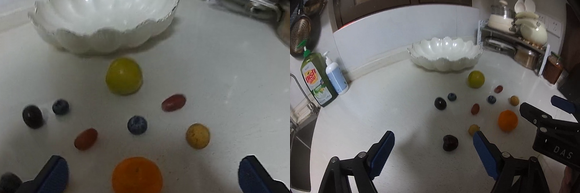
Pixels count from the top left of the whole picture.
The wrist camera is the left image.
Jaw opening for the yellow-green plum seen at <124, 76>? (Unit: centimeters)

Around 4.8 centimeters, I'd say.

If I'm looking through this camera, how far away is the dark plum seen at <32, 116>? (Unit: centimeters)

The camera is 24.6 centimeters from the dark plum seen at <32, 116>.

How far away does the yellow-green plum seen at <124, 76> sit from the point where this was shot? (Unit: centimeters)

That's 27.9 centimeters.

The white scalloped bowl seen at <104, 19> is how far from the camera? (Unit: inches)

The camera is 18.2 inches from the white scalloped bowl seen at <104, 19>.

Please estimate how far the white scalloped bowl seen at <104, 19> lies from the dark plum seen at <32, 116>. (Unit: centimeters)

I get 28.8 centimeters.

